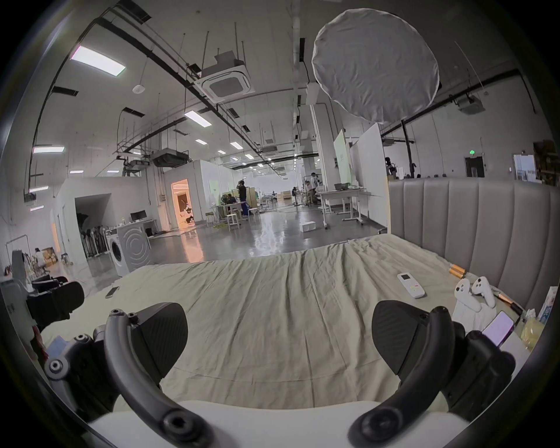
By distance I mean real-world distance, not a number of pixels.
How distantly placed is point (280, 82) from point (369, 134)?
4.268 metres

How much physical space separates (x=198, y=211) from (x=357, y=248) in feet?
23.745

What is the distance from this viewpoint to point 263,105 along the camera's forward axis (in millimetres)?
5735

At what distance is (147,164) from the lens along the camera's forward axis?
5619 millimetres

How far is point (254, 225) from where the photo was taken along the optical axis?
4889 millimetres

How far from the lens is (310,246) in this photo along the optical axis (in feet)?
8.101

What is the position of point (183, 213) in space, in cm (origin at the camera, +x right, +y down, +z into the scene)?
(-461.3, -48.8, 699.7)

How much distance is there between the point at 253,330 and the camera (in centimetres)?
40.7

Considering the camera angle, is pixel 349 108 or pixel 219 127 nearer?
pixel 349 108

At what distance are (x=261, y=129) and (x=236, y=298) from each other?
8169 mm

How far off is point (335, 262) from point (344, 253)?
0.108m

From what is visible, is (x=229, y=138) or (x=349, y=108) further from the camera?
(x=229, y=138)

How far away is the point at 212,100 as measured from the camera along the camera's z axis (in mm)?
2847

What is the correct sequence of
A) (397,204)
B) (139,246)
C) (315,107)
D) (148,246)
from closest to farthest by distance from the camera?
(397,204)
(139,246)
(148,246)
(315,107)

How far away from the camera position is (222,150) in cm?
732.6

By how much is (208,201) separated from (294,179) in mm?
3963

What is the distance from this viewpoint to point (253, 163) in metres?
7.182

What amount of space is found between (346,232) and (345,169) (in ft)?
6.052

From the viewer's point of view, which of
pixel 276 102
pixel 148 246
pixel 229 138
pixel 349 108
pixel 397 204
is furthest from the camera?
pixel 229 138

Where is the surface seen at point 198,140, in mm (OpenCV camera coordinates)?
(-3808, -3889, 6490)

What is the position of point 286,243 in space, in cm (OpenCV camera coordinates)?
(10.8, 33.2, 281.2)

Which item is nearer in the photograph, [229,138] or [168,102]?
[168,102]

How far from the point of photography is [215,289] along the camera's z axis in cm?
66.4
